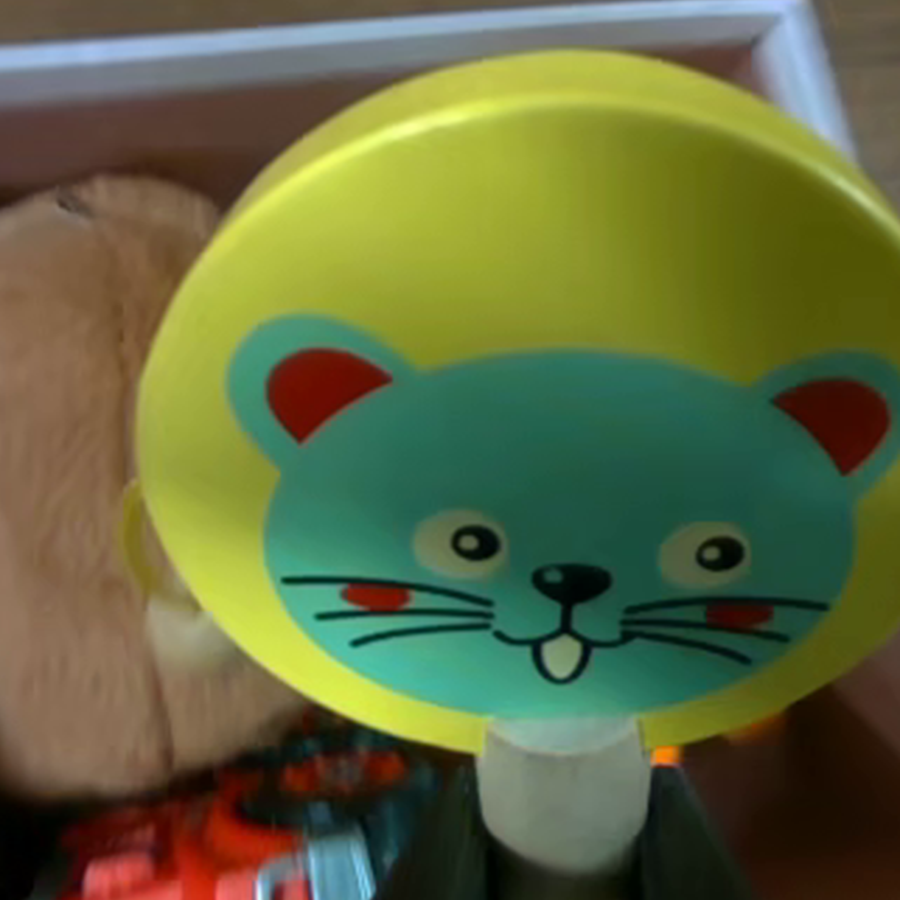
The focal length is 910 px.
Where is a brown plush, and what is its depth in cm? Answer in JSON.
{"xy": [26, 301], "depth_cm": 14.3}
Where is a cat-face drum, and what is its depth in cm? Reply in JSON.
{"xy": [562, 421], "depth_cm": 6.8}
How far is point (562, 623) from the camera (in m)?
0.081
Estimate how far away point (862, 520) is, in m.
0.075
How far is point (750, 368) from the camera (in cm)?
6.5
